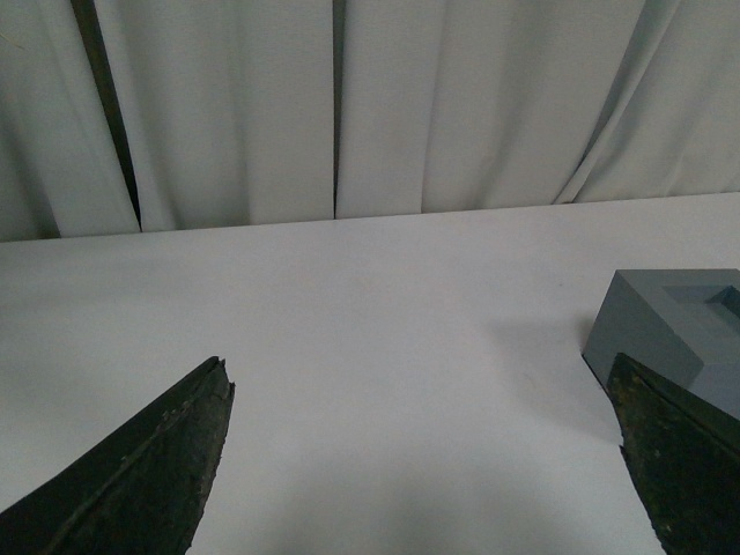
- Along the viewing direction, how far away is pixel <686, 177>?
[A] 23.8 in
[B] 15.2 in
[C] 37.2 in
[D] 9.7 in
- [A] 23.8 in
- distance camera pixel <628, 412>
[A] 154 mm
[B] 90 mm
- [B] 90 mm
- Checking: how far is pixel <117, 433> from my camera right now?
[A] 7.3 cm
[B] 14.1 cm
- [A] 7.3 cm
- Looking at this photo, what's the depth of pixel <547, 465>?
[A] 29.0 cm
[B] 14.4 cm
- [A] 29.0 cm
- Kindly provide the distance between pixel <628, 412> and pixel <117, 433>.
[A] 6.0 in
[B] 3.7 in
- [B] 3.7 in
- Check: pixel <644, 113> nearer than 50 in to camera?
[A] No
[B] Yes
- [B] Yes
